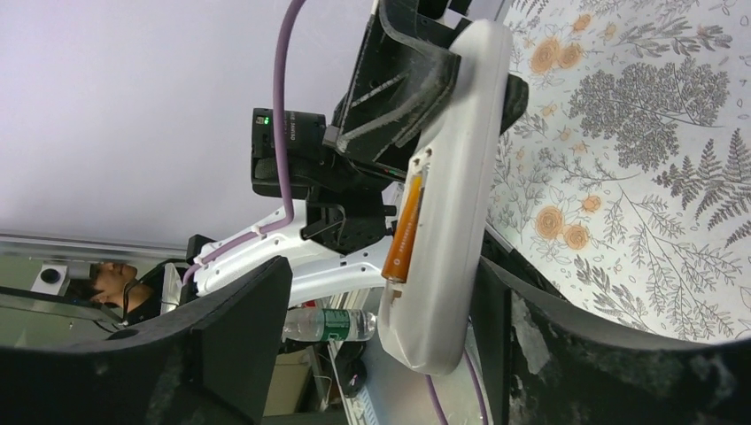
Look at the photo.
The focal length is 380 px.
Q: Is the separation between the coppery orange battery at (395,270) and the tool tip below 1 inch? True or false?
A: true
